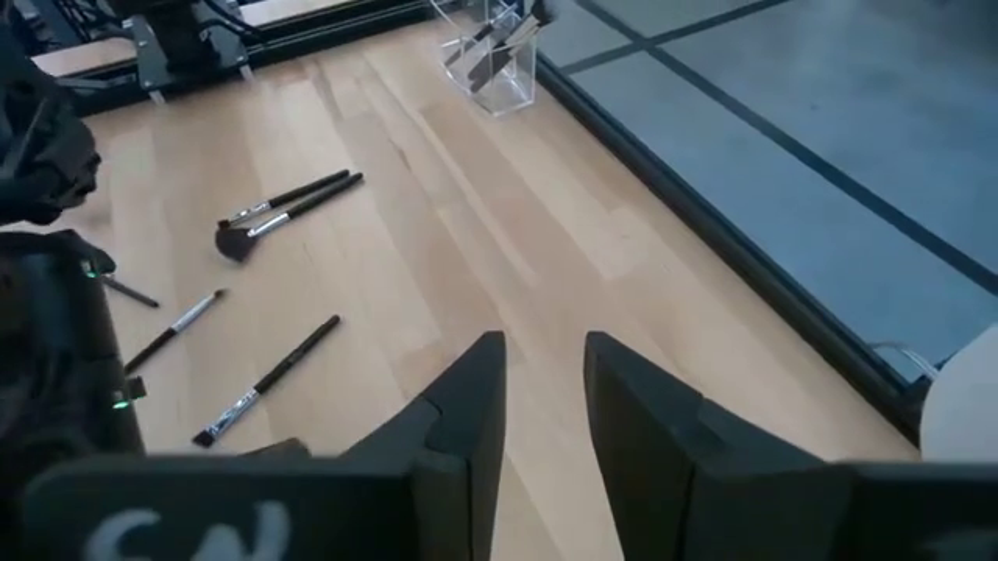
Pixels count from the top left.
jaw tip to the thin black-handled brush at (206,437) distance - 34 cm
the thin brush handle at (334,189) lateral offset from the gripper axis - left by 17 cm
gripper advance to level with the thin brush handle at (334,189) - 40 cm
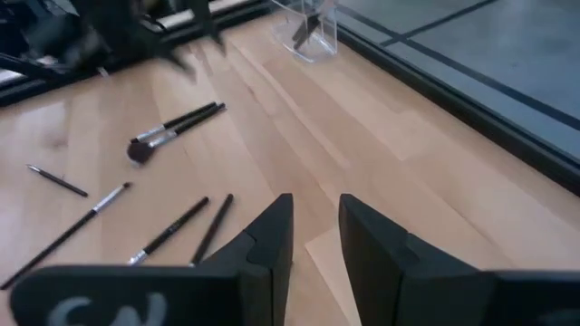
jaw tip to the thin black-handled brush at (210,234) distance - 22 cm
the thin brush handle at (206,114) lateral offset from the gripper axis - left by 14 cm
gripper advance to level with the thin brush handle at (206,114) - 34 cm
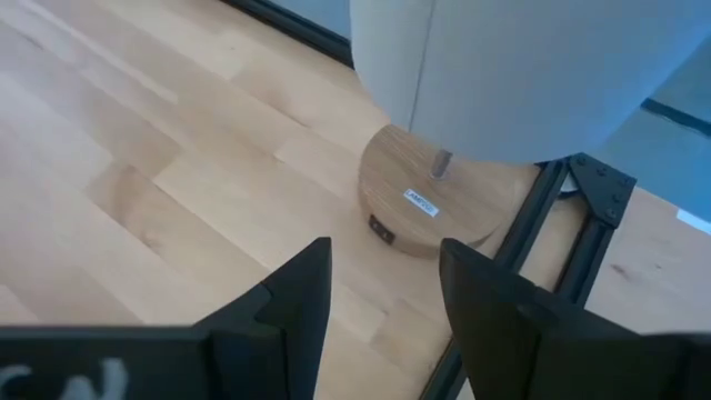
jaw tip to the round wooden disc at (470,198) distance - 23 cm
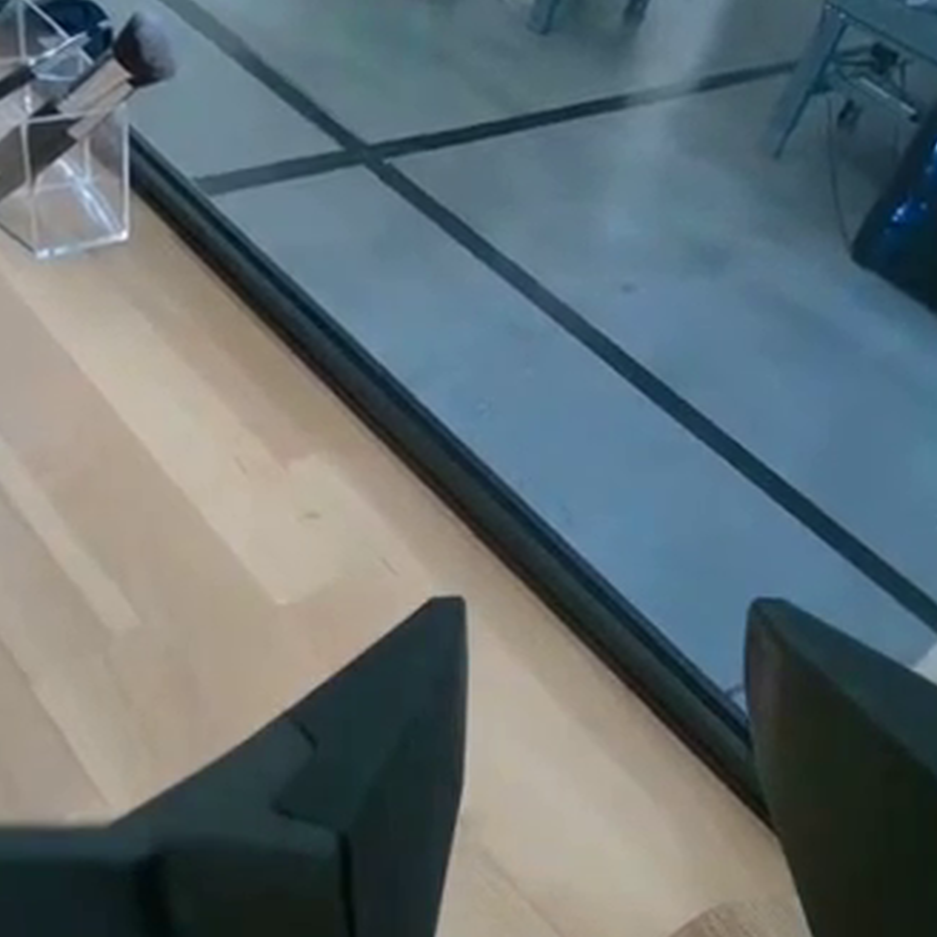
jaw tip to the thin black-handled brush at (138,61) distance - 44 cm
